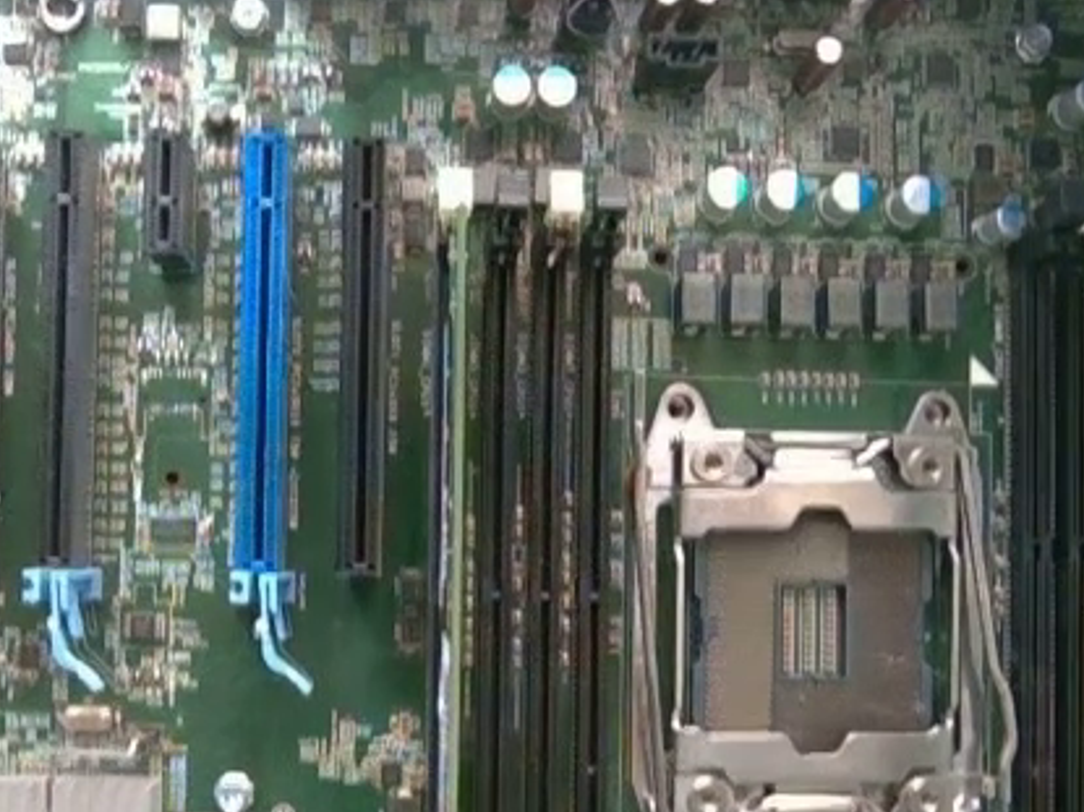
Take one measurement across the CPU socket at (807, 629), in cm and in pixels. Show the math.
Physical size ≈ 7.7 cm
Opposite edges: (633, 629), (993, 629)
Apparent size = 993 − 633 = 360 px
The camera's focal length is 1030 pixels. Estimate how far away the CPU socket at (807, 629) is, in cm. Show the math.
Distance = focal length × physical size ÷ apparent size = 1030 × 7.7 ÷ 360 = 22.0 cm
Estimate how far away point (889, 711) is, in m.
0.217
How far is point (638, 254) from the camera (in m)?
0.220
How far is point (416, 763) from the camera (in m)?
0.216
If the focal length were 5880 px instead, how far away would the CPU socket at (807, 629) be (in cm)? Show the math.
Distance = focal length × physical size ÷ apparent size = 5880 × 7.7 ÷ 360 = 125.8 cm
